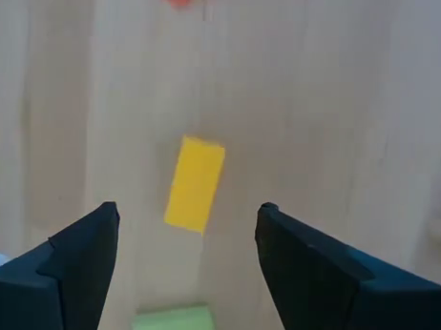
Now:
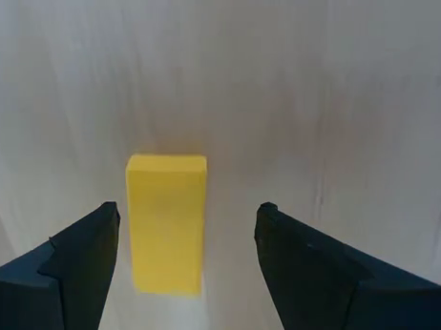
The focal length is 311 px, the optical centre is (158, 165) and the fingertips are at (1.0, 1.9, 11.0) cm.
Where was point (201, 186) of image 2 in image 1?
[222, 162]
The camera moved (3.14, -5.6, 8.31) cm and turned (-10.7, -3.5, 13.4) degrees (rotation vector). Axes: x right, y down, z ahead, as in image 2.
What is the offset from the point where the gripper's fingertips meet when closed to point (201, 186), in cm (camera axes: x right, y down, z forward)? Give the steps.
In image 1: (222, 162)
Lens distortion: small
Without the rotation = (222, 162) rotated by (10.7, 3.5, -13.4) degrees = (234, 85)
Shift in y = 85 - 186 = -101 px
Pixels from centre = 85 - 165 = -80 px
Depth = (focal length × move down - pixels from centre × move ahead) / shift = (311 × (-5.6) - (-80) × 8.31) / (-101) = (-1741.6 - (-664.8)) / (-101) = -1076.8 / (-101) = 10.7 cm
Right of the camera = (x - centre x) × depth / focal length = (201 - 158) × 10.7 / 311 = 1.5 cm
Down from the camera = (y - centre y) × depth / focal length = (186 - 165) × 10.7 / 311 = 0.7 cm
Offset = (right, down, depth) - fingertips = (1.5, 0.7, 10.7) - (1.0, 1.9, 11.0) = (0.5, -1.2, -0.3) cm
Would closing now pinch that exact spot? maybe
